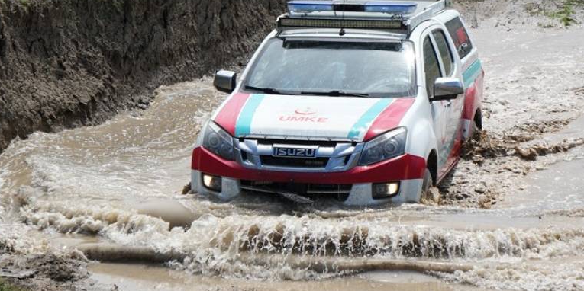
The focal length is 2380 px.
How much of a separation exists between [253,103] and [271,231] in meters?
2.59

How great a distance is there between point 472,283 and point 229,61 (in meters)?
21.6

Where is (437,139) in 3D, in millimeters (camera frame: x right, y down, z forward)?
(1381, -62, 22684)

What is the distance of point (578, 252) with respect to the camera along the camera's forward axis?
64.1 feet

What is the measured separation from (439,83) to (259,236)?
3774 mm

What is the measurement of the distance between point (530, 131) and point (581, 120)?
1.77 metres

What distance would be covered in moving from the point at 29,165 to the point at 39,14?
5.01 m

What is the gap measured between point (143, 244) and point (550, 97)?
16.0m

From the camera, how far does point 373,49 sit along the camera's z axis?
923 inches

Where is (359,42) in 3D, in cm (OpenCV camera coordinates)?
(67, -102, 2352)

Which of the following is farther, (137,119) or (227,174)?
(137,119)

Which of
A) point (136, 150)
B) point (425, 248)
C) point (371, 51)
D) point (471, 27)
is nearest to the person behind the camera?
point (425, 248)

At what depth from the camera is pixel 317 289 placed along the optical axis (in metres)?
18.3

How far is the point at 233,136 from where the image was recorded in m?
20.8

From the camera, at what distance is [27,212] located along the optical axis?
865 inches

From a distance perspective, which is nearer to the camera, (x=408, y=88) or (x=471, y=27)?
(x=408, y=88)

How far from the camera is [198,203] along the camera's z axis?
20.7 m

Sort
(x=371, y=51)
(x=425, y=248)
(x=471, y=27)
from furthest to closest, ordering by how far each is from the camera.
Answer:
1. (x=471, y=27)
2. (x=371, y=51)
3. (x=425, y=248)

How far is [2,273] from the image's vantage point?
1790cm

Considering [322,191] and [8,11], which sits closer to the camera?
[322,191]

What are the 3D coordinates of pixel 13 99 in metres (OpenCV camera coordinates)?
(-3.26, -0.54, 27.95)

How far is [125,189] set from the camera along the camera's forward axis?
23655 millimetres

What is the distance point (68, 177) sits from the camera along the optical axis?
24478 mm
